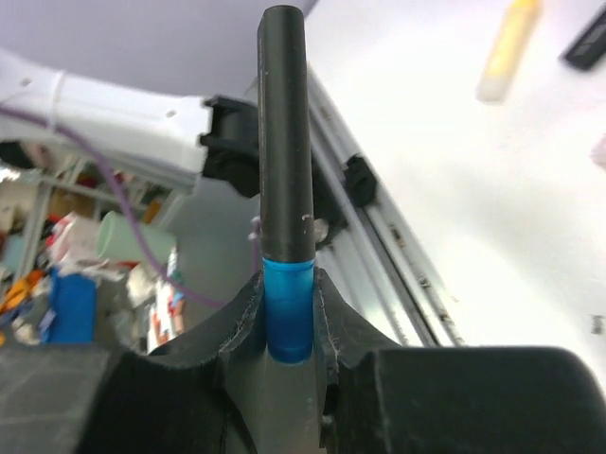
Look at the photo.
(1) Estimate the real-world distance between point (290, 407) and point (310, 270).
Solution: 0.336 m
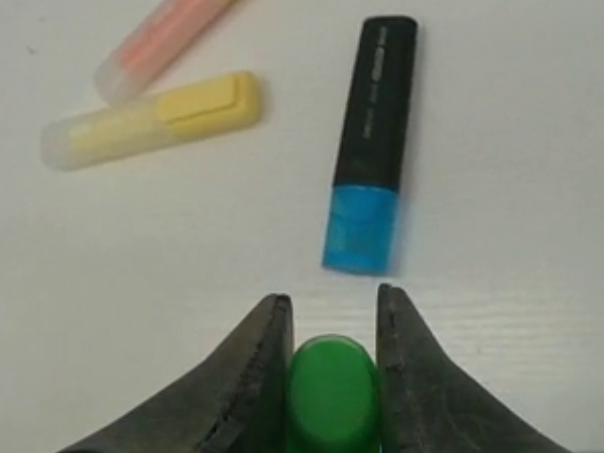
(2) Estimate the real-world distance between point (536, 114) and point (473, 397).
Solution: 0.221 m
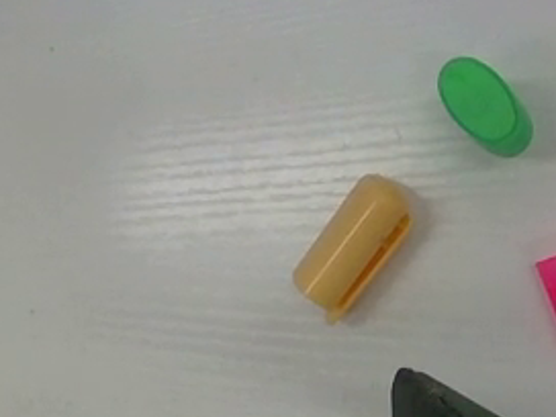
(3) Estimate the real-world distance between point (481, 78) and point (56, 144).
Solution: 0.159 m
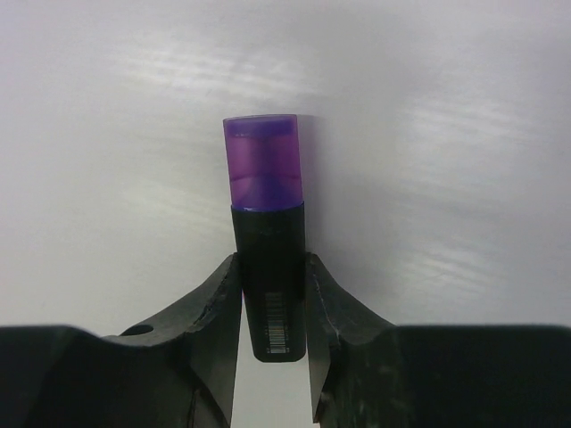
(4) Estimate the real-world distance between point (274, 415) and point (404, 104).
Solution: 0.167 m
